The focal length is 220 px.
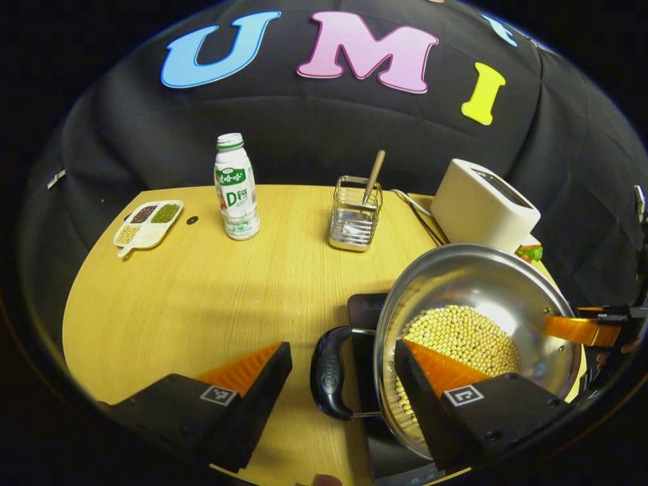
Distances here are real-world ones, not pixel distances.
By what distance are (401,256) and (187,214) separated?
0.471 metres

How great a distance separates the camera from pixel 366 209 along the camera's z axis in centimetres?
31.6

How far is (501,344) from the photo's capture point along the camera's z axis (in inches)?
6.77

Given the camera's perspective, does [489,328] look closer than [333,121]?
Yes

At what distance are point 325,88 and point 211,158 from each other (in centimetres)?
37.8

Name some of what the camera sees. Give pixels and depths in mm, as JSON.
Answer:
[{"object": "tabletop", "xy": [195, 297], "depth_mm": 275}, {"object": "bean-filled pot", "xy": [475, 283], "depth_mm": 215}]

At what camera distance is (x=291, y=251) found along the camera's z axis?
36.5cm

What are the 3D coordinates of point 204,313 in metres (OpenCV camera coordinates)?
(-0.171, 0.110, 0.257)

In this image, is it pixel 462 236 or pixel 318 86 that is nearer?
pixel 462 236

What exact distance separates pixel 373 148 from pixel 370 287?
46.4 centimetres

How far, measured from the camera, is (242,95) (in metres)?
0.404

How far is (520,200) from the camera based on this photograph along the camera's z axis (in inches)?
10.46

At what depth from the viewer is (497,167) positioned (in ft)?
1.981

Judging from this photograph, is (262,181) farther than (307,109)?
Yes

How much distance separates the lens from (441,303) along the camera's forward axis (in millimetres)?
217

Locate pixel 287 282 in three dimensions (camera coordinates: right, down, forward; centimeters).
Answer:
(-5.4, 6.6, 31.4)

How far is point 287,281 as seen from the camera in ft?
1.032

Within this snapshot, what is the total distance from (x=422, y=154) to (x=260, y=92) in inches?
20.23
